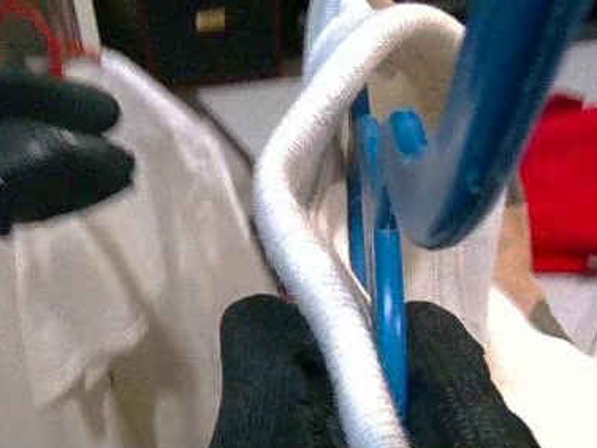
the white ribbed collar @ (x=298, y=216) z-depth	0.08 m
depth reading for the spot at (x=569, y=317)	0.34 m
the spot at (x=312, y=280) depth value	0.07 m
the spot at (x=562, y=212)/the spot at (x=30, y=436) farther from lens	the spot at (x=30, y=436)
more distant of the spot at (x=353, y=445) / the spot at (x=174, y=246)	the spot at (x=174, y=246)
the spot at (x=236, y=280) depth estimate	0.55 m
the spot at (x=30, y=436) ↔ the spot at (x=562, y=212) distance	0.54 m
